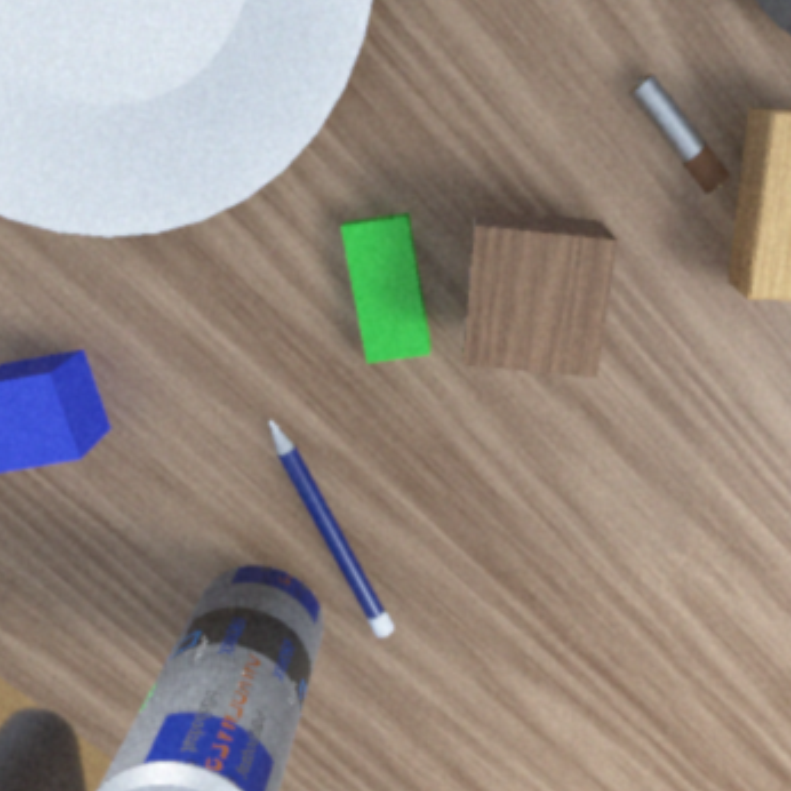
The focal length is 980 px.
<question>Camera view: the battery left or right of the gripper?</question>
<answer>Should be right.</answer>
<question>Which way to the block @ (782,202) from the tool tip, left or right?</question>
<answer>Should be right.</answer>
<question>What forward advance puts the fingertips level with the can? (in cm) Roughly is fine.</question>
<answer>Roughly 18 cm.</answer>
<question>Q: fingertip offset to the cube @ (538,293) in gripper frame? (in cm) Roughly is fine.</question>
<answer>0 cm to the left, 0 cm up and 25 cm forward in the gripper frame.</answer>
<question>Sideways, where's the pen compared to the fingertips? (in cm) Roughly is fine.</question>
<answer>I'd say 8 cm to the left.</answer>
